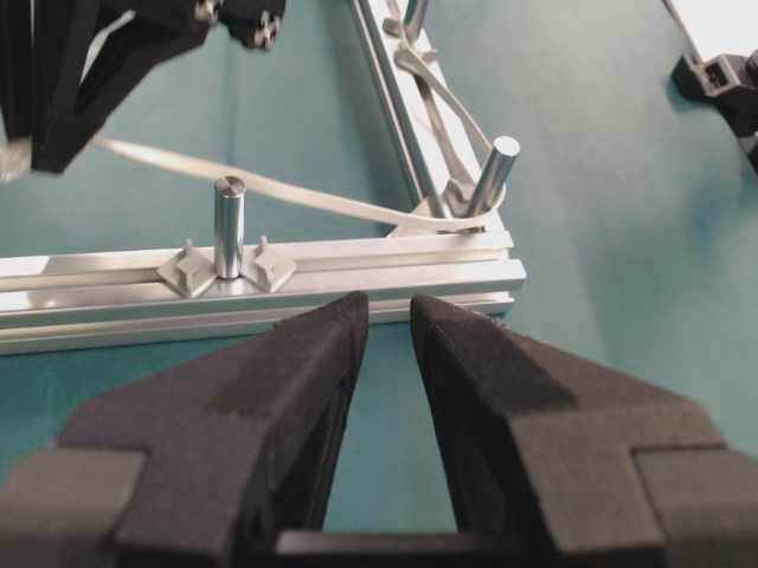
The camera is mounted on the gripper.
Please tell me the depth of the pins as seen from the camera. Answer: 30.4 cm
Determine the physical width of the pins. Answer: 1.2 cm
